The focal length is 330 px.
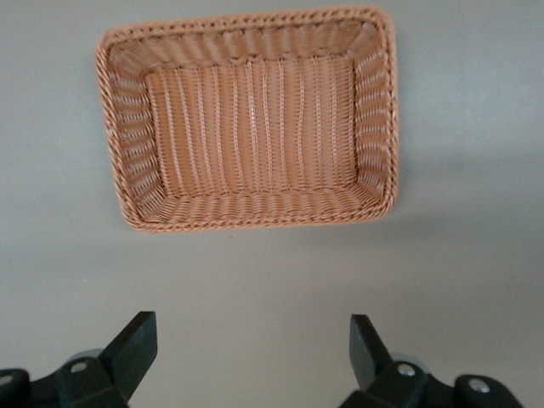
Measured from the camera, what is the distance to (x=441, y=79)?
0.431m

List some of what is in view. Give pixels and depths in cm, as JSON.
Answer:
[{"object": "brown basket", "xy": [255, 223], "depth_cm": 41.5}]

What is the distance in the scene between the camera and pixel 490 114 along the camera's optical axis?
1.438ft

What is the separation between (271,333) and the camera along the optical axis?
1.669ft

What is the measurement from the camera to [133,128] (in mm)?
418

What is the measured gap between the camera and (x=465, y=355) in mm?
507

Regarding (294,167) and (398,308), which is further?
(398,308)

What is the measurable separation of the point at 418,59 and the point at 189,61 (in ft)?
0.978

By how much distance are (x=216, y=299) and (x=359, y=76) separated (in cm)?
37.4

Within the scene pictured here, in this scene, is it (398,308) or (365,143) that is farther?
(398,308)

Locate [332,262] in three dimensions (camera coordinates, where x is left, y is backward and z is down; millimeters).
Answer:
(-85, -484, 80)

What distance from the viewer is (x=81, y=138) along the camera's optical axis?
1.500ft

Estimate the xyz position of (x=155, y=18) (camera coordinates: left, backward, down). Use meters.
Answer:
(0.156, -0.426, -0.247)

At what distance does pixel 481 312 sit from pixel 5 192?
28.57 inches

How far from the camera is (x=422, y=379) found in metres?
0.100

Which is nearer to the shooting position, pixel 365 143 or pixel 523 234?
pixel 365 143

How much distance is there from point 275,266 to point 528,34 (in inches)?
17.74

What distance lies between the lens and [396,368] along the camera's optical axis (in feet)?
0.344
